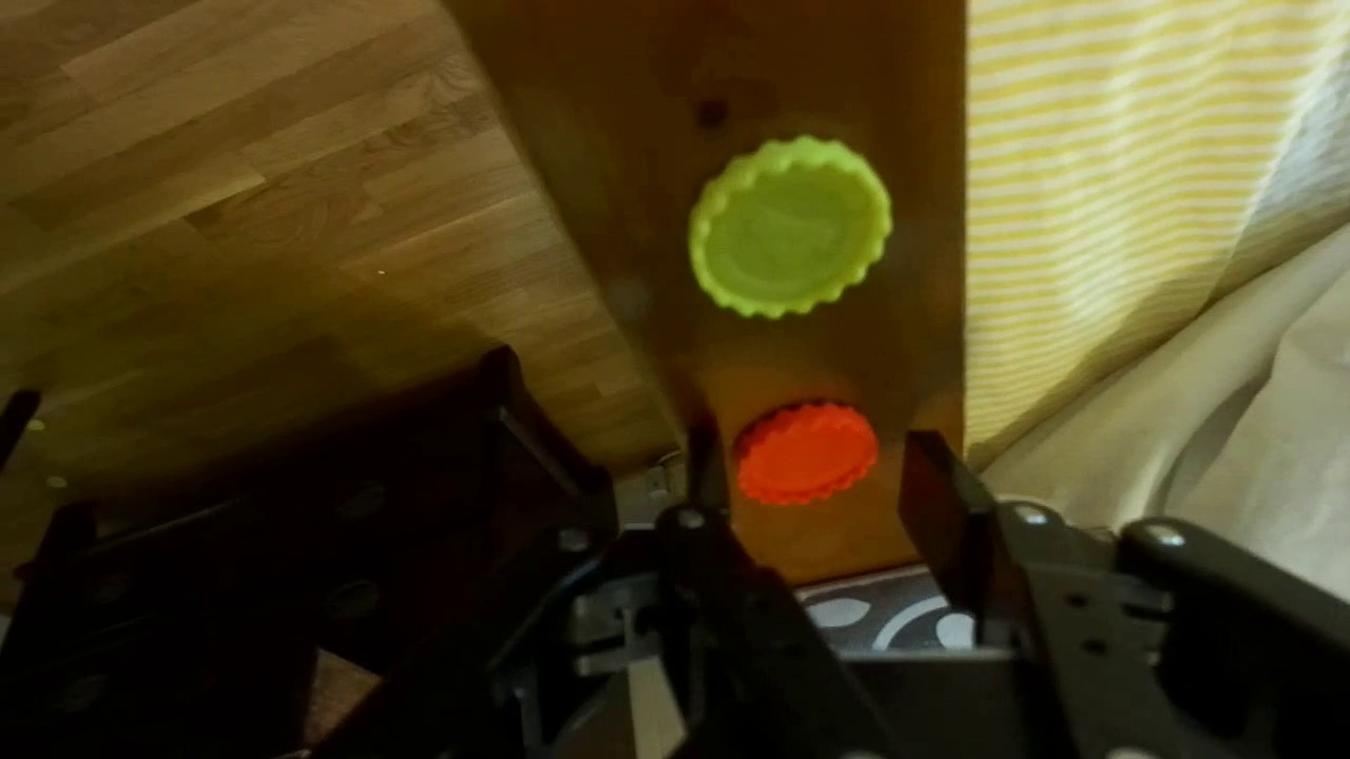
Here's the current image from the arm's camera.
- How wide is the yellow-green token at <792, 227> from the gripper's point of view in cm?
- 3.2 cm
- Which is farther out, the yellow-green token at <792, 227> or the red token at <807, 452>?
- the red token
